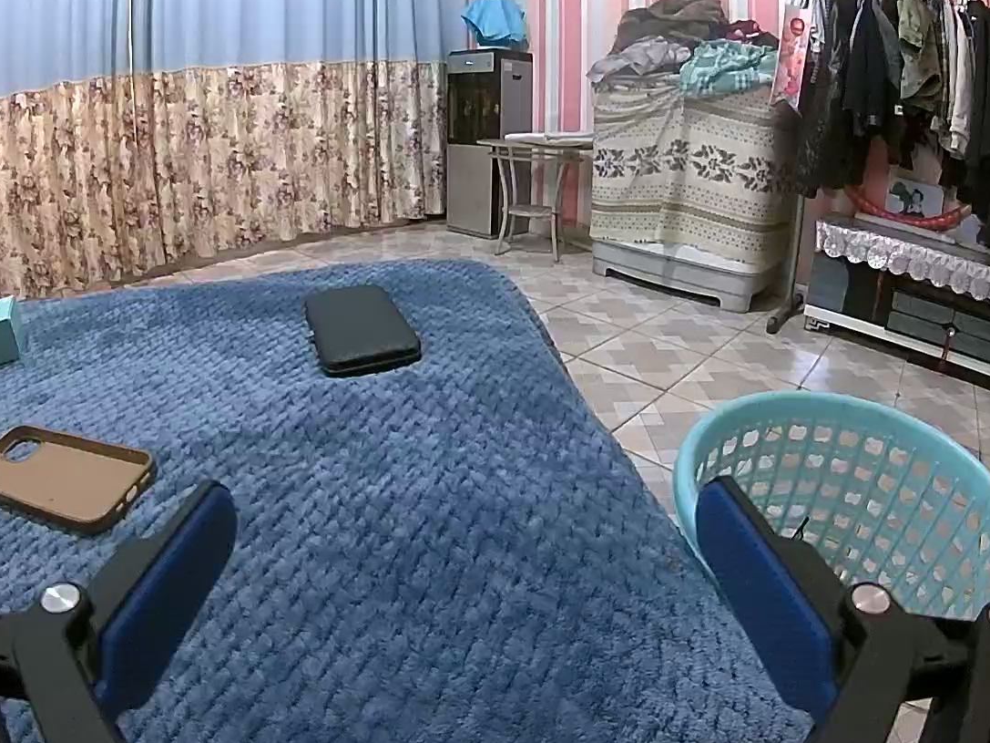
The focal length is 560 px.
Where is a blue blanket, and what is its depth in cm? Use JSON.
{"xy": [423, 593], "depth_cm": 23.2}
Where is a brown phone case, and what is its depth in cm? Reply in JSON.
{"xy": [61, 476], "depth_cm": 28.4}
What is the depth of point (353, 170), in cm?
298.4
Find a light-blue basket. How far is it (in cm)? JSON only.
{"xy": [862, 447], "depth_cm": 35.8}
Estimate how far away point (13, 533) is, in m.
0.231
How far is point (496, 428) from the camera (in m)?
0.366
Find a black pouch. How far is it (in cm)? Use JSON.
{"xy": [362, 331], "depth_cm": 47.7}
